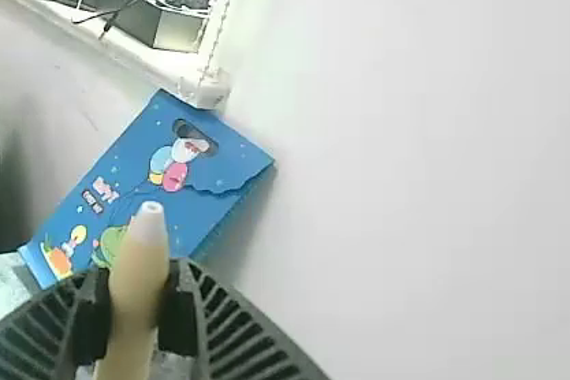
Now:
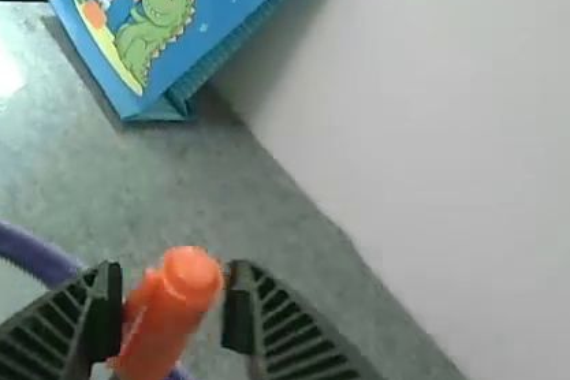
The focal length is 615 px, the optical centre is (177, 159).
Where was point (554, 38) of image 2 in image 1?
[436, 254]
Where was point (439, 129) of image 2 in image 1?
[368, 336]
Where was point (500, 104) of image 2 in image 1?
[410, 311]
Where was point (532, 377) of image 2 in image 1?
out of view
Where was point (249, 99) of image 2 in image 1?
hidden
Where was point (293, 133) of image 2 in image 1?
hidden
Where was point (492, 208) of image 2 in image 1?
out of view
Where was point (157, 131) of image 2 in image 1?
hidden
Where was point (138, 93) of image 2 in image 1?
hidden
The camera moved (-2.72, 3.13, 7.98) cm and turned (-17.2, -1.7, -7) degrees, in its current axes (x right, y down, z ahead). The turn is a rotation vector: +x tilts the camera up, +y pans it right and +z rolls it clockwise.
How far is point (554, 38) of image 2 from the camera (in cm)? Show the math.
In image 1: (436, 254)
Lens distortion: small
Corrected for the turn = (436, 254) rotated by (17.2, 1.7, 7) degrees = (453, 101)
Parallax in x = 453 - 554 = -101 px
Pixels from centre = 453 - 177 = 276 px
Depth = (focal length * move right - pixels from centre * move ahead) / parallax = (615 * (-2.72) - 276 * 7.98) / (-101) = (-1672.8 - 2202.48) / (-101) = -3875.28 / (-101) = 38.4 cm
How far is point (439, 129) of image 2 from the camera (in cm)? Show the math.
In image 1: (368, 336)
Lens distortion: small
Corrected for the turn = (368, 336) rotated by (17.2, 1.7, 7) degrees = (368, 170)
Parallax in x = 368 - 439 = -71 px
Pixels from centre = 368 - 177 = 191 px
Depth = (focal length * move right - pixels from centre * move ahead) / parallax = (615 * (-2.72) - 191 * 7.98) / (-71) = (-1672.8 - 1524.18) / (-71) = -3196.98 / (-71) = 45.0 cm
